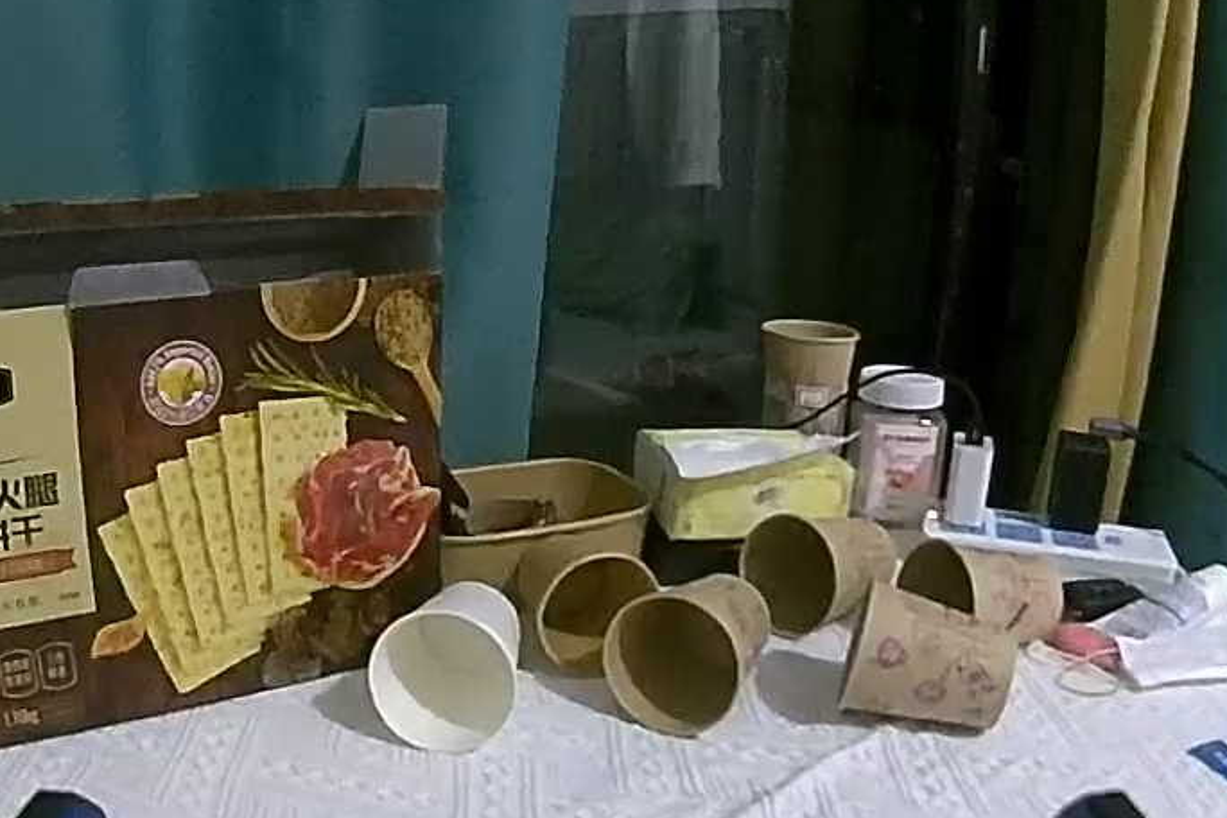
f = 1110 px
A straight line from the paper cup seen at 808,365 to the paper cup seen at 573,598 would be 29.8cm long.
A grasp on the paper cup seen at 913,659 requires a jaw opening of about 5.8cm.
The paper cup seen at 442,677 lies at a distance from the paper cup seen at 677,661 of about 12.1cm.
